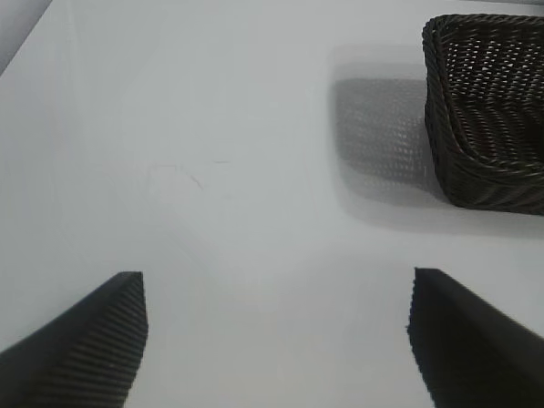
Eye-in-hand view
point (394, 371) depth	34 cm
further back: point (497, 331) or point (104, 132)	point (104, 132)
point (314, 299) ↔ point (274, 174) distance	13 cm
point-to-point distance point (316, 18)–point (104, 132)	31 cm
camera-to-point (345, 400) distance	32 cm
